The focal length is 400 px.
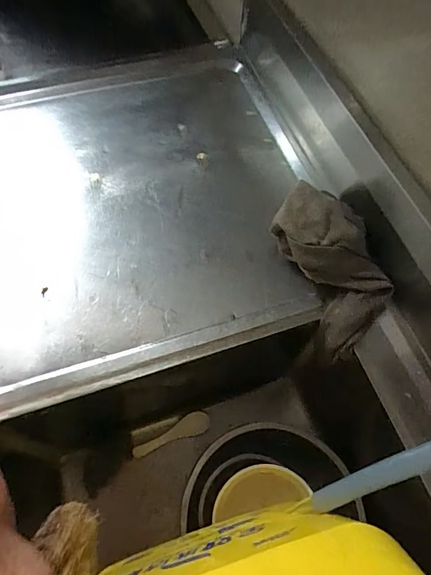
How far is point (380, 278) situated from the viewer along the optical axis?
52.4 centimetres

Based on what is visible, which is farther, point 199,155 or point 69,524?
point 199,155

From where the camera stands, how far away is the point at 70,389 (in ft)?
1.589

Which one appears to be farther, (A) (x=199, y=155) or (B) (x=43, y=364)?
(A) (x=199, y=155)

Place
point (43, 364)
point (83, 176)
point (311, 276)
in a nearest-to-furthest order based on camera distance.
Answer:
point (43, 364), point (311, 276), point (83, 176)

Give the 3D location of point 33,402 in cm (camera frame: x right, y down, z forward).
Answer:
(-21.2, 13.4, 47.2)

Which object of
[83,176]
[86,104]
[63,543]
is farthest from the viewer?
[86,104]

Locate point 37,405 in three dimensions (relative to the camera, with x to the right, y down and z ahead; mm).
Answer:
(-208, 138, 474)

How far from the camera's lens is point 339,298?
0.539m

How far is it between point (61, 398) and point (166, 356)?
5.22 inches

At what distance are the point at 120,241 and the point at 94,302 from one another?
101mm

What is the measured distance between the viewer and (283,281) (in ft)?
1.849

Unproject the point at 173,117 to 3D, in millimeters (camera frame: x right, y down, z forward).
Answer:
(-75, -304, 722)

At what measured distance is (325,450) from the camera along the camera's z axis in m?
0.654

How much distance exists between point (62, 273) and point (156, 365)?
10.28 inches

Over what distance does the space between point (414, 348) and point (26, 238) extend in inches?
24.63

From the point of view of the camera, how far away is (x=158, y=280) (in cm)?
56.2

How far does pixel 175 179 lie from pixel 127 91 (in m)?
0.224

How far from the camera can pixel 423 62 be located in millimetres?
754

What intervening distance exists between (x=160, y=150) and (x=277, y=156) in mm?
199

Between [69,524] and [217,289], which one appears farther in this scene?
[217,289]

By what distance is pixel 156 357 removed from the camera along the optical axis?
20.01 inches

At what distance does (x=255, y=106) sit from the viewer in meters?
0.753
